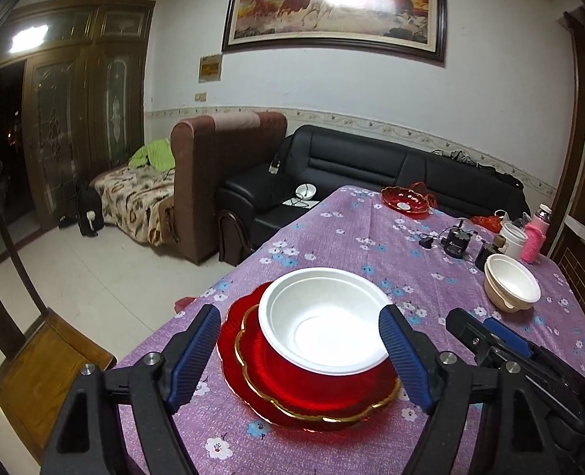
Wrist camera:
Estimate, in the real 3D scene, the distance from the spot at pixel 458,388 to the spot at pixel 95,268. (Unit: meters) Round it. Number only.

2.0

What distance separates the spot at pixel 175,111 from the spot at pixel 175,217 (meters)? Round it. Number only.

1.8

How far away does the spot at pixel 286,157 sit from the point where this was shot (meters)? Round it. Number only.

1.7

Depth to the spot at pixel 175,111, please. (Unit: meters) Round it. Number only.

2.4

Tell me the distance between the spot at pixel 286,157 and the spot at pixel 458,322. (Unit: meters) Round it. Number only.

1.7

